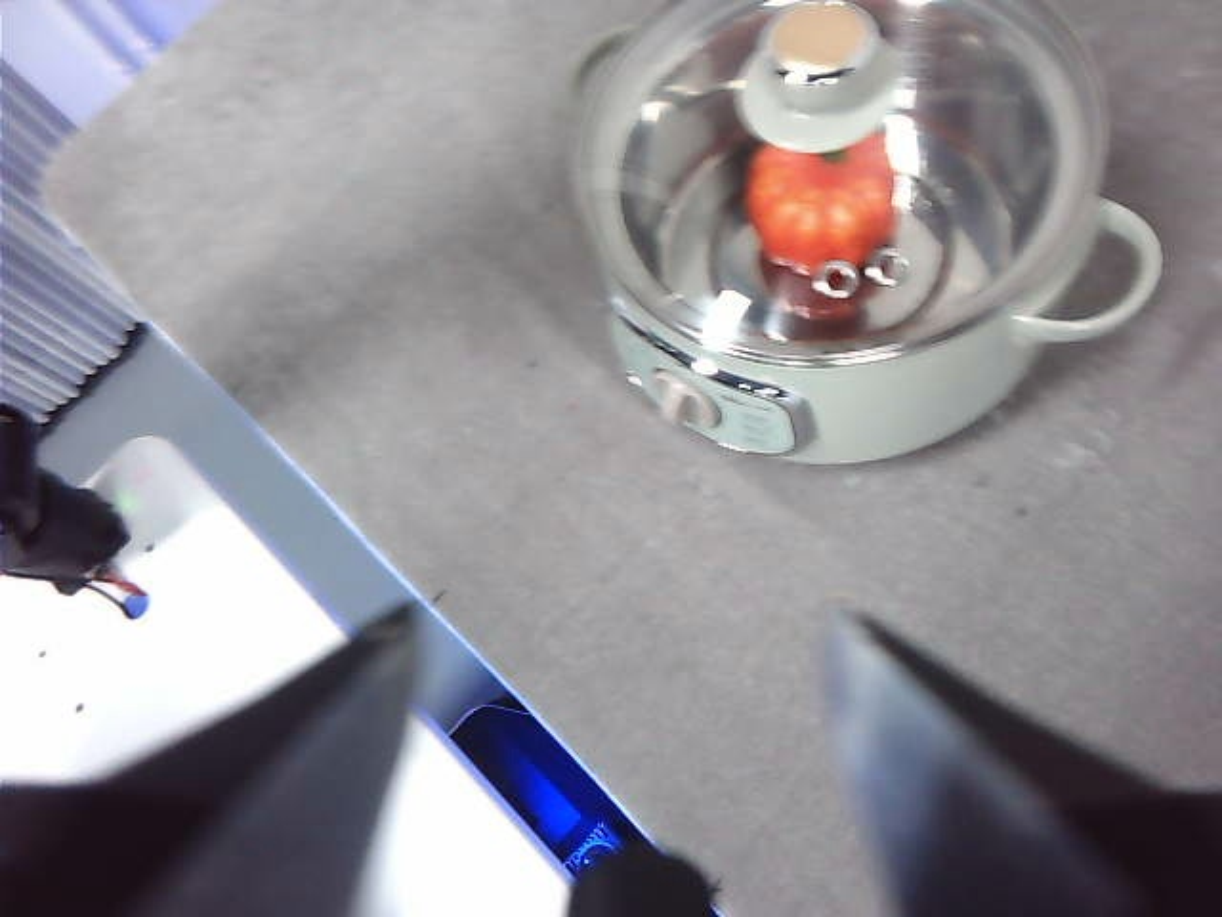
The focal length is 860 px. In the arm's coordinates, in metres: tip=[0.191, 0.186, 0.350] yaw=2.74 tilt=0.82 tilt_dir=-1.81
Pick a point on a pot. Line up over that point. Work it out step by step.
Pot: at (860, 409)
Spot straight below the gripper: (734, 789)
Offset right in the picture ≈ 0.070 m
Offset up in the picture ≈ 0.156 m
Picture right, in the arm's axes = (cos(yaw), sin(yaw)) = (cos(2.74), sin(2.74)) = (-0.920, 0.391)
Picture up, in the arm's axes = (-sin(yaw), cos(yaw)) = (-0.391, -0.920)
Move = offset right × picture right + offset up × picture up = 0.070 × (-0.920, 0.391) + 0.156 × (-0.391, -0.920) = (-0.125, -0.116) m
Target = tip + move = (0.191, 0.186) + (-0.125, -0.116) = (0.066, 0.070) m
Length of the move = √((-0.125)² + (-0.116)²) = 0.171 m
Lined up before the move (within 0.02 m)? 0.171 ≥ 0.02, so no
